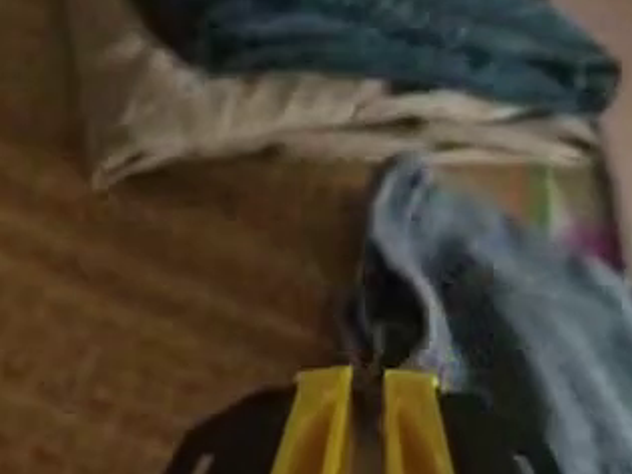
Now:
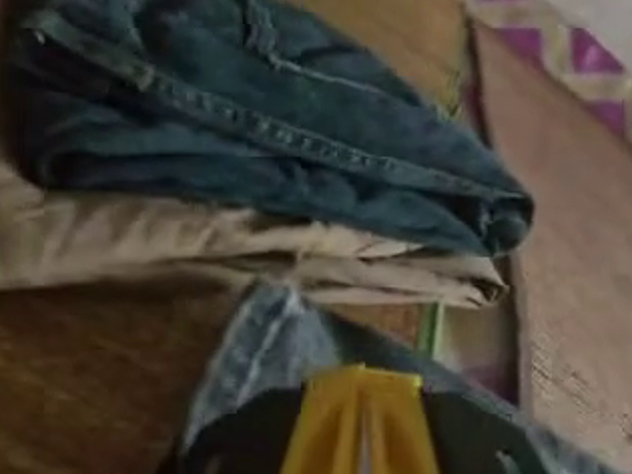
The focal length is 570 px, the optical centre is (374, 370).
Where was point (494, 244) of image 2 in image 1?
[587, 106]
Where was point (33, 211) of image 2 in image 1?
[203, 88]
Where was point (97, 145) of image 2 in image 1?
[245, 29]
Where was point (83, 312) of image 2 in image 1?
[250, 180]
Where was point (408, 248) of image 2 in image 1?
[516, 111]
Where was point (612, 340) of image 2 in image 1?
out of view
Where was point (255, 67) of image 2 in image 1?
out of view
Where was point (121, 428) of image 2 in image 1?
[305, 274]
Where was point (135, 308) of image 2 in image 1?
[293, 174]
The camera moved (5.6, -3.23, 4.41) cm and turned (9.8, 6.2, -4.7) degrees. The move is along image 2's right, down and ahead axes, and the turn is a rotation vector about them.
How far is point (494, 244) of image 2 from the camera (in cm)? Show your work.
In image 1: (587, 106)
Lens distortion: too large to triangulate
Estimated depth ≈ 48.5 cm
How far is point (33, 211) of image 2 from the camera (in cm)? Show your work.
In image 1: (203, 88)
Lens distortion: too large to triangulate
Estimated depth ≈ 24.7 cm
